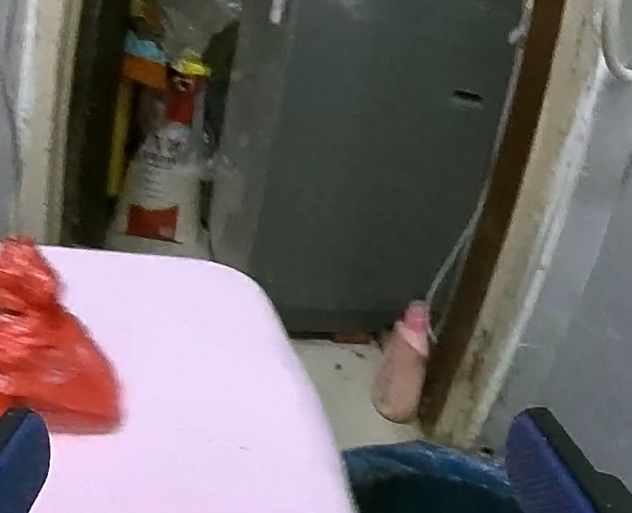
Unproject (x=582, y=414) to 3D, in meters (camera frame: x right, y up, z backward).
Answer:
(0.429, -0.249, -0.806)

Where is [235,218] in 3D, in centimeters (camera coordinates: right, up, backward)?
(-17.5, 8.4, -123.1)

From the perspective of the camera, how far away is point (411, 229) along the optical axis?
46.30 inches

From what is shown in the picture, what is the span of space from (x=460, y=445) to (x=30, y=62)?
901 mm

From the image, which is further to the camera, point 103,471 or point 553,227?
point 553,227

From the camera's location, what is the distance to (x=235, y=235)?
3.999ft

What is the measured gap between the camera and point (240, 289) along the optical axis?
0.377 meters

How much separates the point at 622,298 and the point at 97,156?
48.37 inches

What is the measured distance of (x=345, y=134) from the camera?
41.52 inches

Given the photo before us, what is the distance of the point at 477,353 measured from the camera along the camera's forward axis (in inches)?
35.72

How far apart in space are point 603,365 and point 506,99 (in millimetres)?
603

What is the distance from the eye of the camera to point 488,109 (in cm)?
111.8

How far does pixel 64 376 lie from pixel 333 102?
89.1 centimetres

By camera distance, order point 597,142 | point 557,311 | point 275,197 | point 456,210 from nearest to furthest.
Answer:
point 597,142, point 557,311, point 275,197, point 456,210

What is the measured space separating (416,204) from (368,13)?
0.400 metres

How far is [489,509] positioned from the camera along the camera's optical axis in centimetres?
40.6

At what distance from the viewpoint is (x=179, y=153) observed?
4.926 ft

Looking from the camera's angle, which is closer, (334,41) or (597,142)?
(597,142)

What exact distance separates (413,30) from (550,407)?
0.727m

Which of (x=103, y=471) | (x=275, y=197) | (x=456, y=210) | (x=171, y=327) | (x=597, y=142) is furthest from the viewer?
(x=456, y=210)

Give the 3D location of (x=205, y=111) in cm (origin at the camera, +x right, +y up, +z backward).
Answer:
(-30.5, 40.6, -152.4)

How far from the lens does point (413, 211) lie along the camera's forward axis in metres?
1.159

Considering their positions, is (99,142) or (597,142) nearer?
(597,142)
